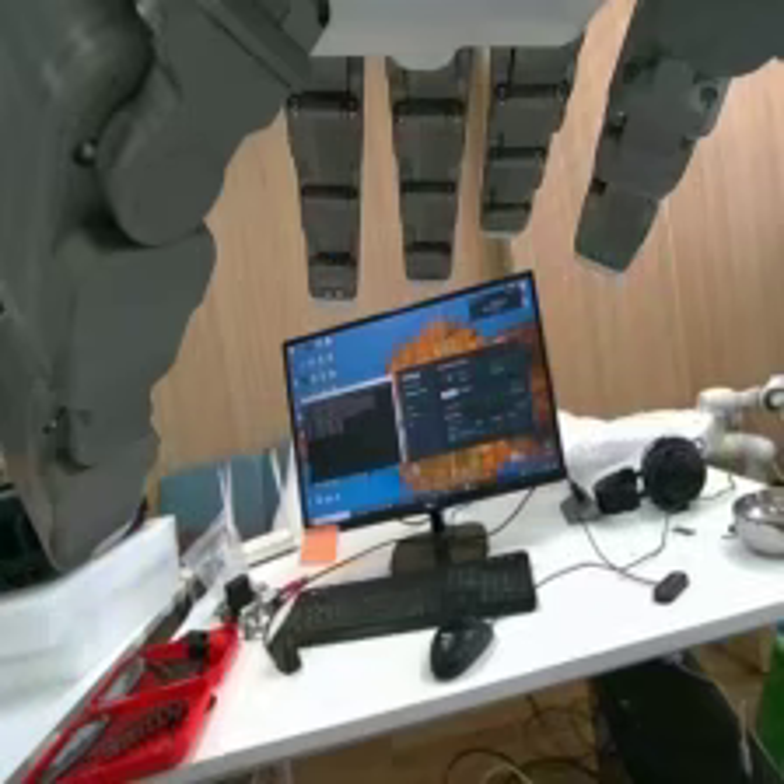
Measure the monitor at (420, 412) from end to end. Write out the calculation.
Physical span ~ 53.7 cm
Opposite edges: (296, 434), (552, 390)
Span in pixels = sqrt((552 - 296)**2 + (434 - 390)**2) = 260 px
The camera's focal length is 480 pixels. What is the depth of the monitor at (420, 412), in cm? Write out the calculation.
Depth = focal length * physical span / span in pixels = 480 * 53.7 / 260 = 99.1 cm
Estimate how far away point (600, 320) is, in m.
2.506
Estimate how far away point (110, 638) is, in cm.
96.4
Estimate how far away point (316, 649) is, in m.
0.785
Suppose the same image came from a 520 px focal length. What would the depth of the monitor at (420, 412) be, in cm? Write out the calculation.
Depth = focal length * physical span / span in pixels = 520 * 53.7 / 260 = 107.4 cm
